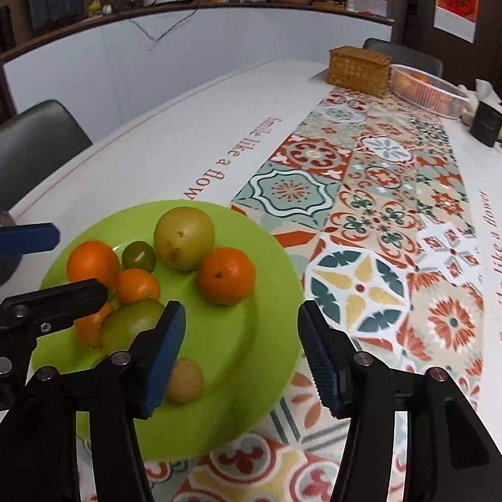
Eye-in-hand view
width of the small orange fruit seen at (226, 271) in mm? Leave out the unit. 40
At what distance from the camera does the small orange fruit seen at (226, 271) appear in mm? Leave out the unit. 179
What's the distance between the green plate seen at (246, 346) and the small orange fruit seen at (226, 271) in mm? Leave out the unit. 53
